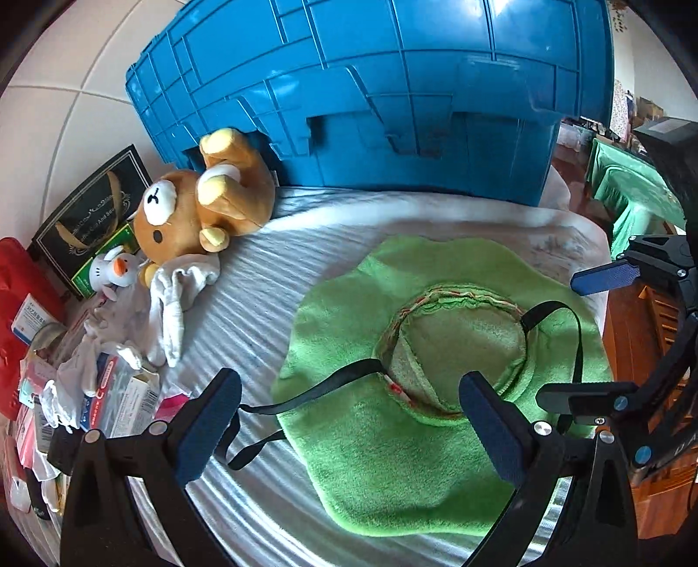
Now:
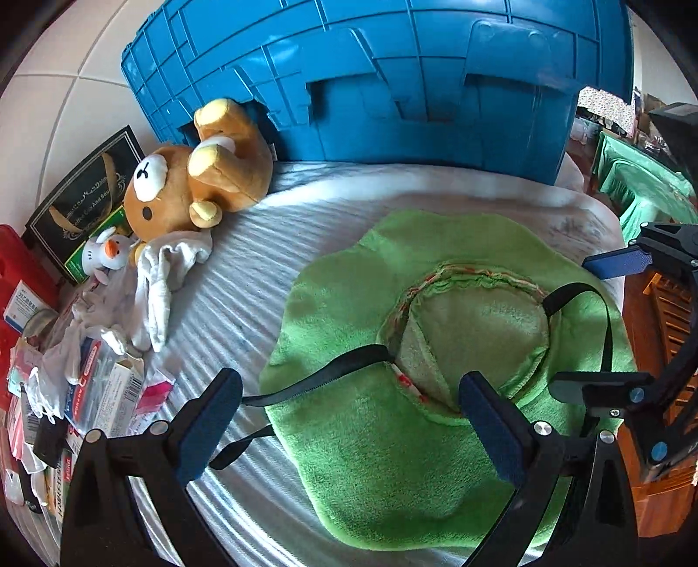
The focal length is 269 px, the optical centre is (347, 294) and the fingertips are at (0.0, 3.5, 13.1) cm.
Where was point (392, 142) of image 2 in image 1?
[386, 171]
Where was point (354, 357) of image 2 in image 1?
[352, 369]
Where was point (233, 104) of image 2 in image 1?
[238, 134]
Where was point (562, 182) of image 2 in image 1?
[548, 201]
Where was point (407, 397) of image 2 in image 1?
[398, 402]
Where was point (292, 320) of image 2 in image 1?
[298, 339]
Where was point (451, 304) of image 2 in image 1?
[438, 323]
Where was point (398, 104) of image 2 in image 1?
[391, 139]
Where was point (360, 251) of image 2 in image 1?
[358, 276]
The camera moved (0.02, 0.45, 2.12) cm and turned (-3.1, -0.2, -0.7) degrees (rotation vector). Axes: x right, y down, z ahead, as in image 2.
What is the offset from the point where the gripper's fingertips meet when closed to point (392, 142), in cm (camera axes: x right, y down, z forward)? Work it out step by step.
In image 1: (386, 171)
Lens distortion: too large to triangulate
Estimated depth ≈ 20.8 cm
Right of the camera ≈ 4.1 cm
Down from the camera ≈ -13.5 cm
Offset = (right, down, depth) - fingertips = (4.1, -13.5, 20.8) - (0.0, 3.5, 13.1) = (4.1, -17.0, 7.7) cm
Would closing now pinch that exact spot? no
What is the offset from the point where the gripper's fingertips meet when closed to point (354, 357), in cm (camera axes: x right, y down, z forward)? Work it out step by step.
In image 1: (352, 369)
Lens distortion: small
Corrected for the turn = (352, 369) rotated by (3.1, 0.2, 0.7) degrees = (352, 354)
Disparity in y = 354 - 357 = -3 px, too small to triangulate
Estimated depth ≈ 11.4 cm
Right of the camera = (x - centre x) * depth / focal length = (354 - 347) * 11.4 / 269 = 0.3 cm
Down from the camera = (y - centre y) * depth / focal length = (357 - 294) * 11.4 / 269 = 2.7 cm
Offset = (right, down, depth) - fingertips = (0.3, 2.7, 11.4) - (0.0, 3.5, 13.1) = (0.3, -0.8, -1.7) cm
Would closing now pinch that exact spot? maybe
